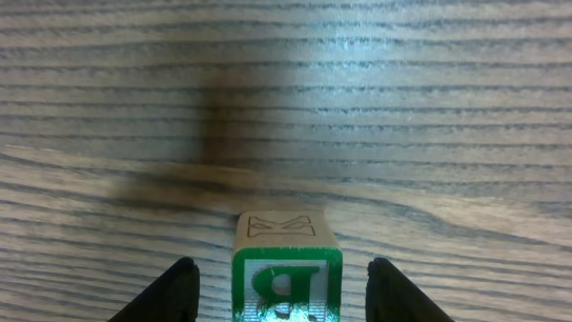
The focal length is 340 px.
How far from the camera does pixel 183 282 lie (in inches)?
3.22

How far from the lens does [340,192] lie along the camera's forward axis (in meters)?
0.120

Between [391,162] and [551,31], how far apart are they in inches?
2.70

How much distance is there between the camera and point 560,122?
0.397 ft

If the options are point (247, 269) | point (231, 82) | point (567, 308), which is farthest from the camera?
point (567, 308)

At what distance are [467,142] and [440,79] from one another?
0.080 feet

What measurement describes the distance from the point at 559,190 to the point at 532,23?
0.060 m

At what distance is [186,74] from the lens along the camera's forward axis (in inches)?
4.32

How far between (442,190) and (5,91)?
0.151 metres

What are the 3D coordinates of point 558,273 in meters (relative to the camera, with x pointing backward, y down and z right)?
(-0.132, 0.043, 0.104)

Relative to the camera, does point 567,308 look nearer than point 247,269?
No

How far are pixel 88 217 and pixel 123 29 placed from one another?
64 mm

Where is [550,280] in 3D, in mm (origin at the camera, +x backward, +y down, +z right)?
(-132, 46, 101)

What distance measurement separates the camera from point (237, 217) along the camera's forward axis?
0.392 feet

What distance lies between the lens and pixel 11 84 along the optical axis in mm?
106

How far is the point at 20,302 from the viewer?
120mm

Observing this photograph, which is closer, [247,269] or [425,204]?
[247,269]

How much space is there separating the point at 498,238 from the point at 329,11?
10.2 cm

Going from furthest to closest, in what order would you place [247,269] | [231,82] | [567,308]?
[567,308]
[231,82]
[247,269]

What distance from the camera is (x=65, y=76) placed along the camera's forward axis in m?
0.107

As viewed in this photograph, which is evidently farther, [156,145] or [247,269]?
[156,145]

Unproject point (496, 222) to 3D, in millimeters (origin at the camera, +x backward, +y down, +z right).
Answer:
(-127, 23, 77)

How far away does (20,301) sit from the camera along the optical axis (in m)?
0.120
